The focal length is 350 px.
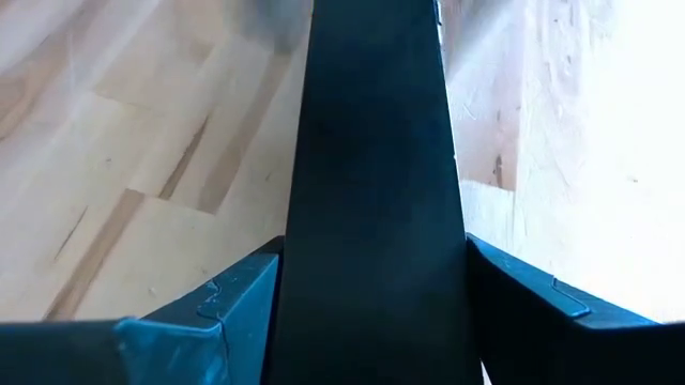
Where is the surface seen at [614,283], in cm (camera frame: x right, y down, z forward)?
(9.9, 3.3, 12.5)

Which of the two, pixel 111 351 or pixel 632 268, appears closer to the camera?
pixel 111 351

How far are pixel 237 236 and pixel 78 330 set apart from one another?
88mm

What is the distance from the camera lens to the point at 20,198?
0.390 feet

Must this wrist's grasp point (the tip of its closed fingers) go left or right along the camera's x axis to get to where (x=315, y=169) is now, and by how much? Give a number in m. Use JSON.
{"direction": "left", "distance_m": 0.021}

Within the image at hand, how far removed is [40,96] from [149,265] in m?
0.083

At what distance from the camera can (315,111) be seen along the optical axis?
13.5 cm

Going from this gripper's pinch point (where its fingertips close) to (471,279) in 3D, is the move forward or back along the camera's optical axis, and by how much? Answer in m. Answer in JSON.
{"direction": "back", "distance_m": 0.020}

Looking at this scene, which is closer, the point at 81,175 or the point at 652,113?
the point at 81,175

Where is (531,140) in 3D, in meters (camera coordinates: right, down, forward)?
(0.078, -0.022, 0.144)

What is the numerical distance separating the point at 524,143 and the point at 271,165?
0.103m

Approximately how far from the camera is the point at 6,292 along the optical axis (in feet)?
0.356

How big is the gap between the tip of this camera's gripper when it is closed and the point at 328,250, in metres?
0.016

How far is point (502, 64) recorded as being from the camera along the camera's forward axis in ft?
0.515

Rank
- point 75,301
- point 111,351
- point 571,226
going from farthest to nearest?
point 571,226
point 75,301
point 111,351

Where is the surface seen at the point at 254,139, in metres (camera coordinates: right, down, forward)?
(-0.034, -0.021, 0.134)

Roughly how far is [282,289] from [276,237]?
0.019 m

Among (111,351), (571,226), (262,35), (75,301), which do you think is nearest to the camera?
(111,351)

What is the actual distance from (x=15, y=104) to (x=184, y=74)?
0.205 feet

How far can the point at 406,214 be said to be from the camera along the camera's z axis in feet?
0.386

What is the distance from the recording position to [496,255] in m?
0.088

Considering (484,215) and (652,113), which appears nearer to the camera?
(484,215)

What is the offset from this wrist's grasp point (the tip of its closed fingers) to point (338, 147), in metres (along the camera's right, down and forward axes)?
(-0.012, -0.035, 0.020)

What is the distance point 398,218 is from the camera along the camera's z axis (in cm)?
11.7

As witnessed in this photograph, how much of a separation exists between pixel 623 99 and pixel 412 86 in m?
0.099

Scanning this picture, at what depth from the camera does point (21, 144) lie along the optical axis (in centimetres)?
12.6

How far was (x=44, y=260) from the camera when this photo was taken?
11.3 centimetres
